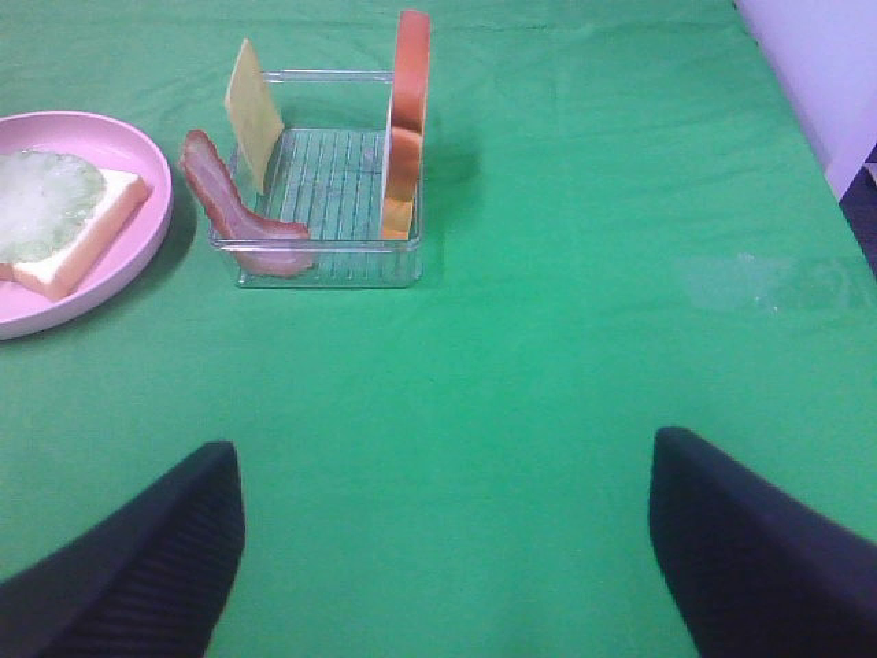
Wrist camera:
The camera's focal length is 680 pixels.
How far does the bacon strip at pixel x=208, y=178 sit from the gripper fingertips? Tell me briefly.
Roughly 353 mm.
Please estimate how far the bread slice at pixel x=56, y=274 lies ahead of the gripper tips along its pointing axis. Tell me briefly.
It's 318 mm.
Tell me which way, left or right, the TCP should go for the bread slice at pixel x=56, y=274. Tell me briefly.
For the bread slice at pixel x=56, y=274, it's left.
